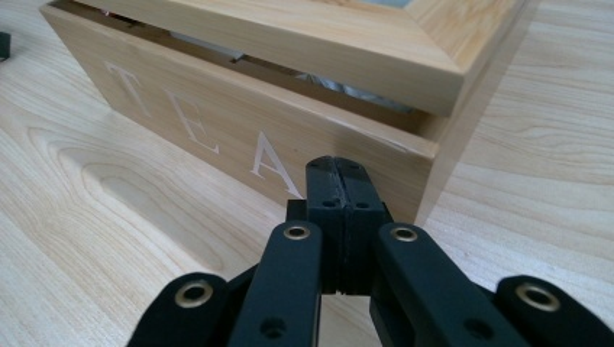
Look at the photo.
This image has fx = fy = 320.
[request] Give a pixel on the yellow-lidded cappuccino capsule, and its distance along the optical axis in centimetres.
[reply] This photo doesn't show any yellow-lidded cappuccino capsule.
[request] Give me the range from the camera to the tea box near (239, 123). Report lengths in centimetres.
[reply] About 13 centimeters from the camera.
